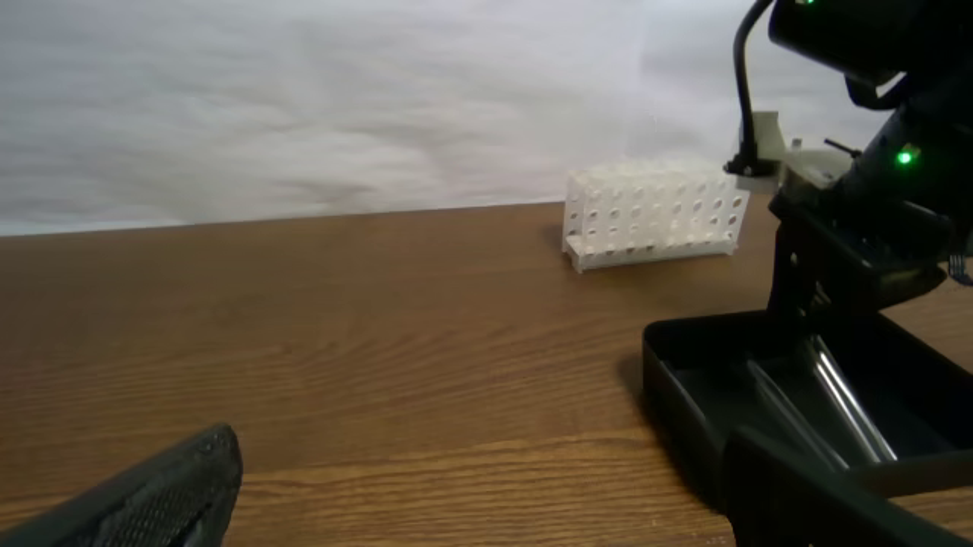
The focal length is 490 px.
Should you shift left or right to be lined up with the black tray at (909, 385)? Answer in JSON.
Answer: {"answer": "right"}
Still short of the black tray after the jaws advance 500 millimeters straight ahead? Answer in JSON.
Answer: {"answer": false}
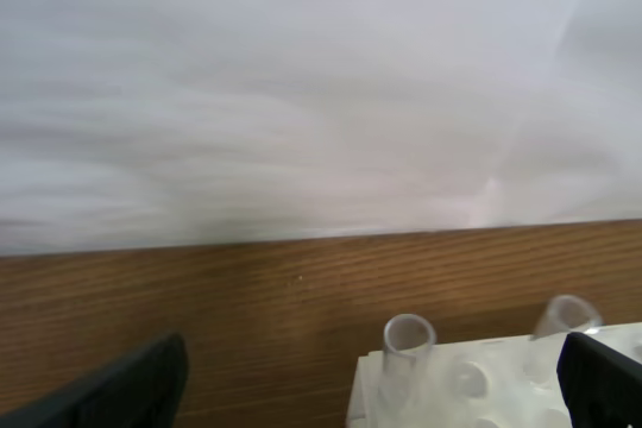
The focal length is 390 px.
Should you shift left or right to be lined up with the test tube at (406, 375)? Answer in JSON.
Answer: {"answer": "right"}
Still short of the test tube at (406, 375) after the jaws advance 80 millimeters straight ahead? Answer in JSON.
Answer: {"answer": false}
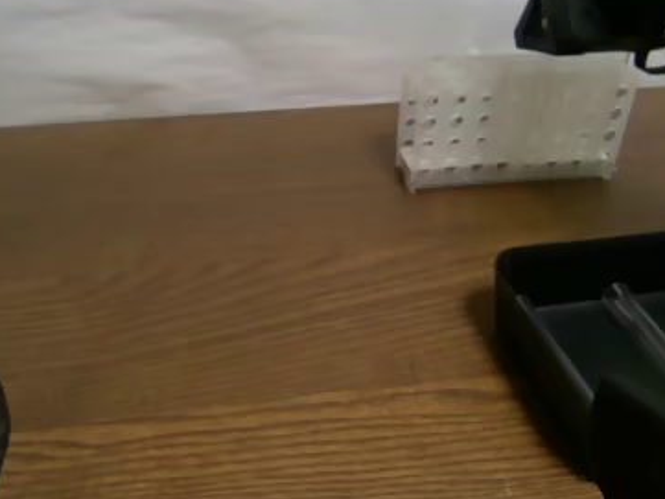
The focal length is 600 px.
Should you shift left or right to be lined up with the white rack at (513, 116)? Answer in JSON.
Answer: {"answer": "right"}
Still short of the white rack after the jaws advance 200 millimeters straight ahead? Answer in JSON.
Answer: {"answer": true}
